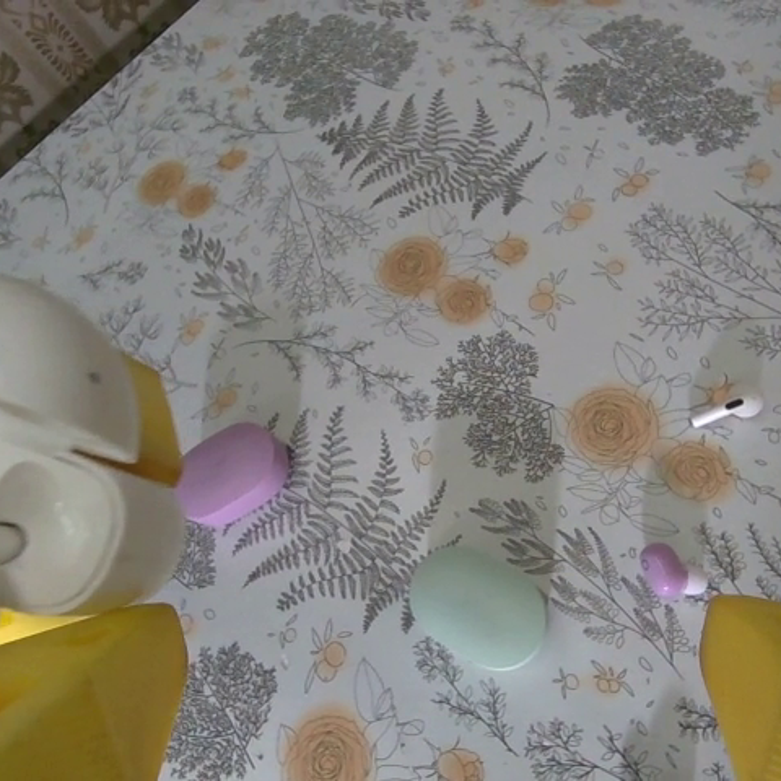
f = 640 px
Moving the lilac case at [231, 472] toward the loose stemmed earbud at [724, 409]: is that a move to the left or to the right in this view?
Right

Pretend the robot grabs the mint case at [477, 606] and brings it to the loose stemmed earbud at [724, 409]. Does the gripper carry it left or right in the frame?
Right

Compared with the mint case at [477, 606], which side is the pink-lilac earbud at [667, 568] on in the image, left or right?
Right

Hey, in this wrist-cam shot, is the mint case at [477, 606] down or up from the lilac case at [231, 472]?
Down

If the loose stemmed earbud at [724, 409] were slid to the pink-lilac earbud at [667, 568], which way would it move in the image, down or up?
Down

